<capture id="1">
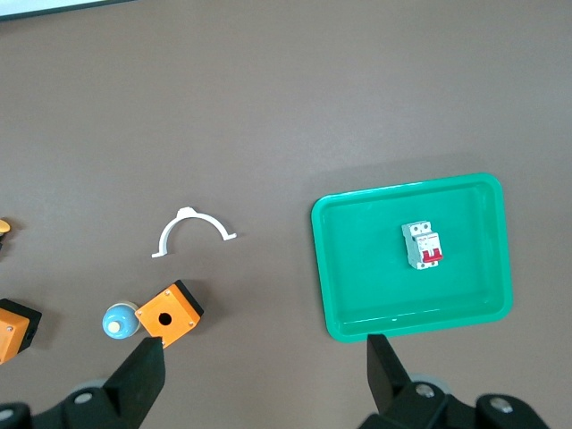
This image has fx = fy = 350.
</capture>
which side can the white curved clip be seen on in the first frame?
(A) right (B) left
B
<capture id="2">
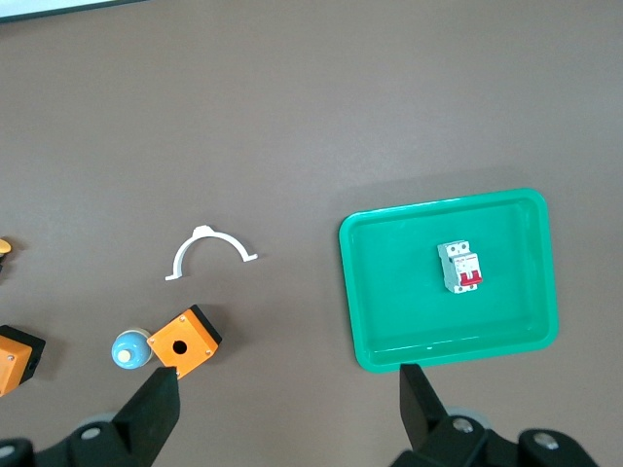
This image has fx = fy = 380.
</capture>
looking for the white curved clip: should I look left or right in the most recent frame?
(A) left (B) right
A
